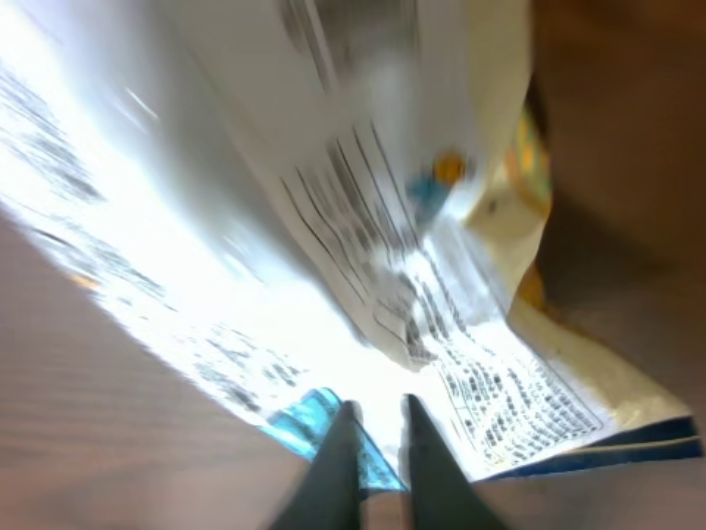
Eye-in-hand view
The camera is separated from point <586, 271> by 171 millimeters.
The camera is separated from point <22, 225> by 132 millimeters.
The camera is separated from point <324, 162> by 130 millimeters.
The camera is separated from point <0, 40> by 103 millimeters.
The camera is separated from point <552, 28> by 119 millimeters.
The camera is separated from point <580, 220> by 156 millimeters.
The depth of point <269, 109> is 120 millimeters.
